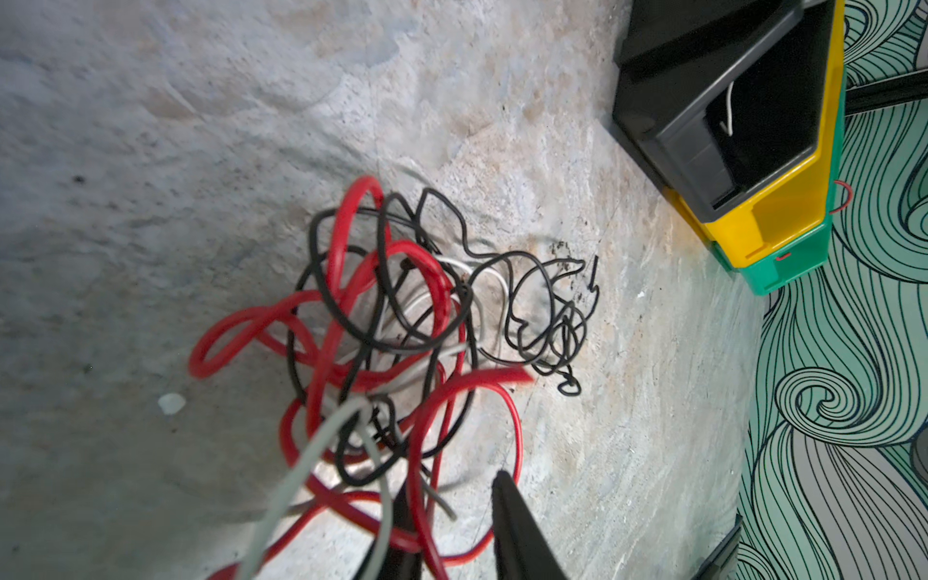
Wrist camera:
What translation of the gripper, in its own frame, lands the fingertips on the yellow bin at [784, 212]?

30.1 centimeters right / 2.1 centimeters up / 23.2 centimeters forward

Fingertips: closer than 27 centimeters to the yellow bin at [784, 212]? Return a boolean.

False

